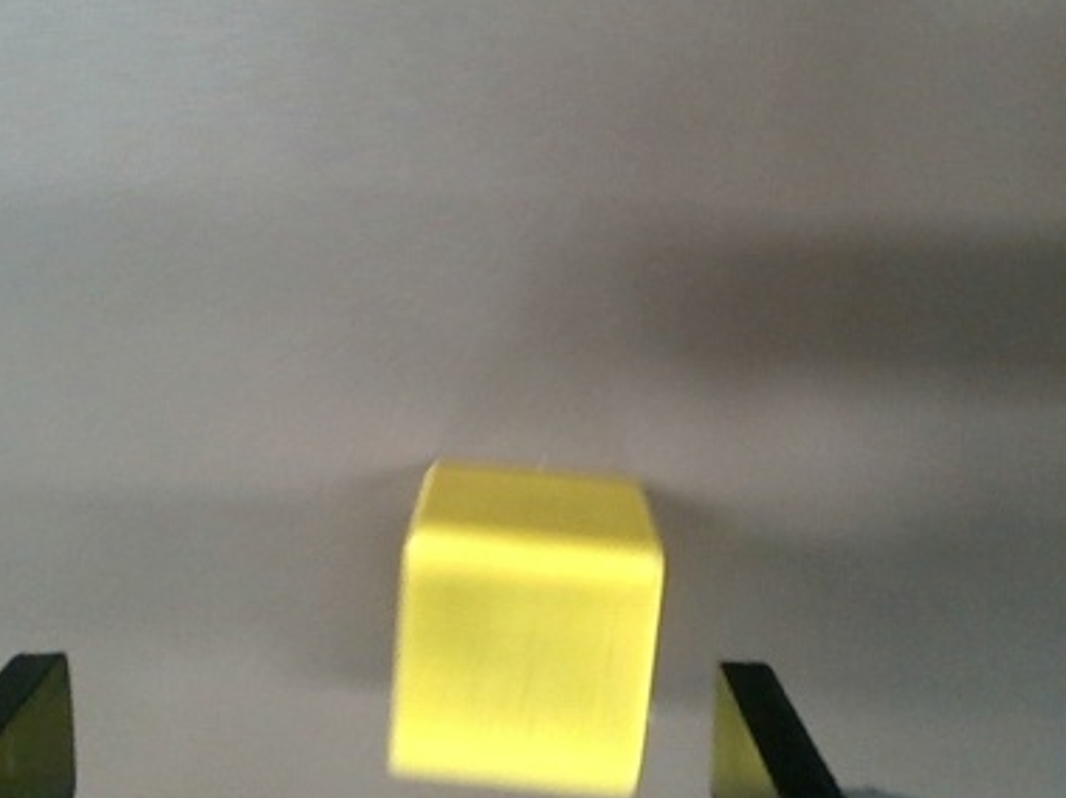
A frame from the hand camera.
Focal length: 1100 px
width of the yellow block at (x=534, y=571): 1.9 inches
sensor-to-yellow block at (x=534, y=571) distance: 8.1 inches
